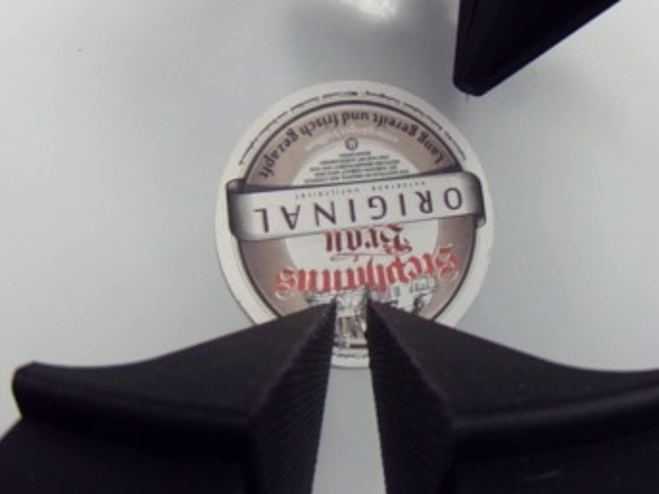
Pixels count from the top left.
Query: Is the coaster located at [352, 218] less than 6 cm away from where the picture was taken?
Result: no
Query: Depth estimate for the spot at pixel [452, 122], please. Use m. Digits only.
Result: 0.159
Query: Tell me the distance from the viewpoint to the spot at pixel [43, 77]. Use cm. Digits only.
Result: 13.5
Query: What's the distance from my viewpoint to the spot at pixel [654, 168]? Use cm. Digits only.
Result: 17.9
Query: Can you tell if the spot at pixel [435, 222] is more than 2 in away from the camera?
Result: yes
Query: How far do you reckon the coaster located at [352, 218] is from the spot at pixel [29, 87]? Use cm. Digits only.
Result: 13.7
